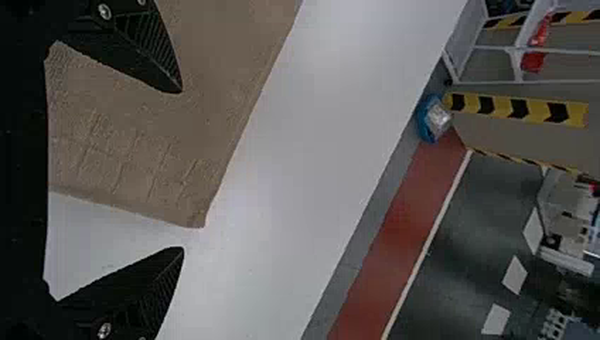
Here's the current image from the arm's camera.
Question: Depth-wise, the spot at pixel (561, 310) or the spot at pixel (201, 204): which comes first?
Answer: The spot at pixel (201, 204) is closer to the camera.

Question: The spot at pixel (239, 41) and the spot at pixel (105, 121): which one is nearer to the camera?
Answer: The spot at pixel (105, 121), by the look of it.

Question: Tell me whether the spot at pixel (122, 142) is closer to the camera than the spot at pixel (555, 38). True or false?
Answer: True.

Question: Checking: how far is the spot at pixel (353, 65) from my camera right now? No need to be exact.
Answer: Roughly 41 cm.

Question: If I drew a straight line from the spot at pixel (353, 65) to the spot at pixel (201, 204), how long would it be? No need to be exact.
Answer: It comes to 26 cm.

